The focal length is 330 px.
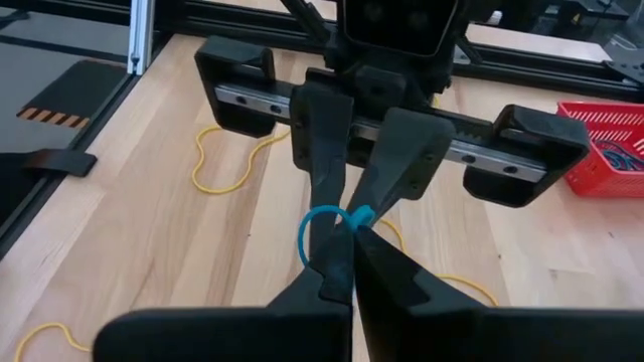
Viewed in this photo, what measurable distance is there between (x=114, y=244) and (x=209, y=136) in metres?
0.147

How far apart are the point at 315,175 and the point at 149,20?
41.6cm

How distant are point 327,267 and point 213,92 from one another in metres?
0.135

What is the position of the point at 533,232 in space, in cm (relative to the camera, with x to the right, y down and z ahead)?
(21.4, 5.1, 33.1)

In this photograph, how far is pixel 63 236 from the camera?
0.273 meters

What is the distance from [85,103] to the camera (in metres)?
1.549

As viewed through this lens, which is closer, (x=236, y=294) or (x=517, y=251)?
(x=236, y=294)

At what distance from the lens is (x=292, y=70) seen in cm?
46.0

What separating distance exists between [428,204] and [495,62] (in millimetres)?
317

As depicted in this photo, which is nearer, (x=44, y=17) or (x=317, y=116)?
(x=317, y=116)

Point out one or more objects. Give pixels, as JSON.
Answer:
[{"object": "blue rubber band", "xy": [324, 233]}]

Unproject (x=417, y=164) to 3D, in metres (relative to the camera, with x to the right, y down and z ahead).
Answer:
(0.042, -0.008, 0.149)

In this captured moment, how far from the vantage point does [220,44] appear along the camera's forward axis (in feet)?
0.520

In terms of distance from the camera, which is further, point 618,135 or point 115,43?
point 115,43

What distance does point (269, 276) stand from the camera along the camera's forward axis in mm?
272

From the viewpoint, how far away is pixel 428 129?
0.136 meters

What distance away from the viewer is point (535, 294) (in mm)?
289

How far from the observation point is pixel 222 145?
1.174ft
